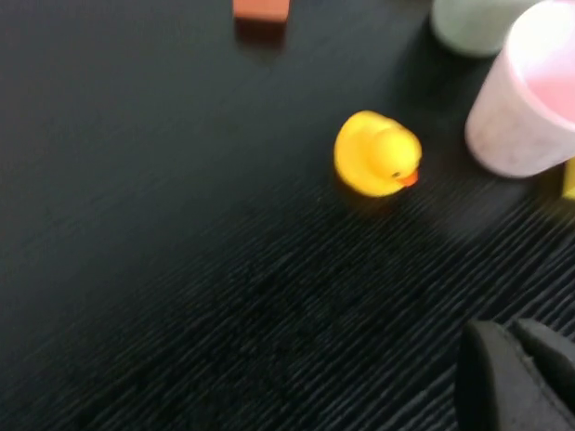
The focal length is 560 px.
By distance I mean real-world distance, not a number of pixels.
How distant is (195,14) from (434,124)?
6.91 inches

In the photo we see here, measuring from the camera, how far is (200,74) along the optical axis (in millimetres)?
366

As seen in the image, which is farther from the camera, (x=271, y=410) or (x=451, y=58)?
(x=451, y=58)

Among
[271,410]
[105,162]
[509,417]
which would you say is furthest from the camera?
[105,162]

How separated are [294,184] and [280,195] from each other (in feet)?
0.036

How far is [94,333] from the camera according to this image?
0.299 metres

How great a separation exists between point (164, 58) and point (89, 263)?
143 millimetres

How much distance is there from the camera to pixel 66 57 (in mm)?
365

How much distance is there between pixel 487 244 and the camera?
33.3 centimetres

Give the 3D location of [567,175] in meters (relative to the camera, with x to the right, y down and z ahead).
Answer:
(0.173, -0.025, 0.352)

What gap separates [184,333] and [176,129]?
126mm

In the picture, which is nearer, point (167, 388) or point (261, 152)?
point (167, 388)

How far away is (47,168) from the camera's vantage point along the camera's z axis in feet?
1.092

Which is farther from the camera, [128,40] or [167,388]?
[128,40]

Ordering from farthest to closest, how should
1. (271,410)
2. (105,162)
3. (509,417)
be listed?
1. (105,162)
2. (271,410)
3. (509,417)

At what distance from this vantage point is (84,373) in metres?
0.292

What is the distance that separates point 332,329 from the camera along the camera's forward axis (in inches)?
12.13

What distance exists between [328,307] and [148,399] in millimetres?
105

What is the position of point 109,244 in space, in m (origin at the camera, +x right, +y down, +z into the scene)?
(-0.100, 0.016, 0.318)

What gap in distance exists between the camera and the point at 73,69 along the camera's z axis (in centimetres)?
36.1

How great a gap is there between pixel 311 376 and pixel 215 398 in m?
0.051

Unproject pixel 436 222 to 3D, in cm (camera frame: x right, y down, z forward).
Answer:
(8.8, 0.4, 33.6)

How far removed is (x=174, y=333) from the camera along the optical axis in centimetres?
30.2
